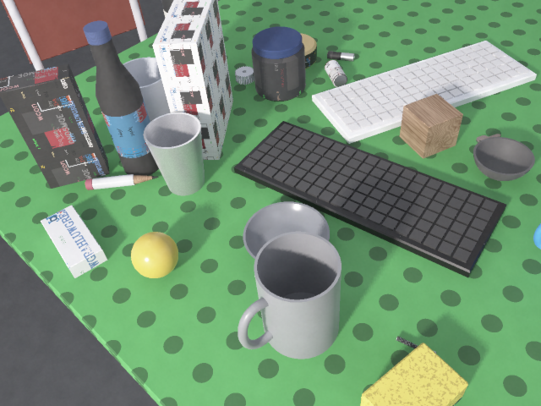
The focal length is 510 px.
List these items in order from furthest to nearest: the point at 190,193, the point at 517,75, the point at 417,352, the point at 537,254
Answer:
the point at 517,75 → the point at 190,193 → the point at 537,254 → the point at 417,352

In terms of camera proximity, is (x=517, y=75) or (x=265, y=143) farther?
(x=517, y=75)

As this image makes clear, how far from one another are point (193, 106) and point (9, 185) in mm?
322

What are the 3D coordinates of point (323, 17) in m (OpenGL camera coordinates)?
(0.112, 0.393, -1.084)

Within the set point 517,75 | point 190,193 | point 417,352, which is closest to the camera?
point 417,352

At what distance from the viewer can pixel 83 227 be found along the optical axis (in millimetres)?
688

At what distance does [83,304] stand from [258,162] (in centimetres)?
30.9

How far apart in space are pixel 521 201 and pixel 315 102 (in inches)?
14.11

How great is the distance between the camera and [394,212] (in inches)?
26.49

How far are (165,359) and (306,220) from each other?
25.2 cm

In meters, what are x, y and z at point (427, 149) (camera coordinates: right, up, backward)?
(0.230, 0.079, -0.752)

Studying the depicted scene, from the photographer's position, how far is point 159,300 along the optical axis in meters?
0.627

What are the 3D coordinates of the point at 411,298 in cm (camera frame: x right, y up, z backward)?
(16.6, -11.2, -60.2)

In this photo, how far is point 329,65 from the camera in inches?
35.97

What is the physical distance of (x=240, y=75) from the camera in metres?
0.925

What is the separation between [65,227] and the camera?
0.691 m

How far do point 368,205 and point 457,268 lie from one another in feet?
0.458

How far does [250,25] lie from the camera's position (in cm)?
108.3

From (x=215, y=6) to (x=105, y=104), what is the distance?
22.1cm

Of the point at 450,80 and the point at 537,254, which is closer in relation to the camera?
the point at 537,254

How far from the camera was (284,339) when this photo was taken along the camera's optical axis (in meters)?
0.537

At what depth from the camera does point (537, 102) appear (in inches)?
32.82
